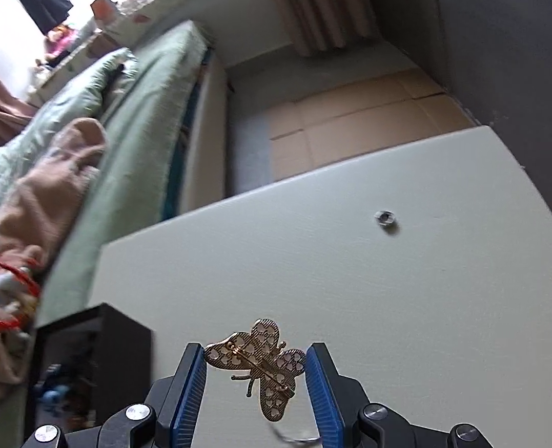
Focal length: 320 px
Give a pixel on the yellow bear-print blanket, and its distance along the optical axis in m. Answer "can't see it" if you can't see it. can't see it
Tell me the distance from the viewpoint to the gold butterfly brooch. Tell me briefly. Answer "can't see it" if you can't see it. It's roughly 0.115 metres from the lens.
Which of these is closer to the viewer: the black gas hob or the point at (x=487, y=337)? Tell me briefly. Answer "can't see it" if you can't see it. can't see it
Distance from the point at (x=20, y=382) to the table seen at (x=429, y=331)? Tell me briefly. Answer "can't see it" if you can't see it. Just about 0.457 metres.
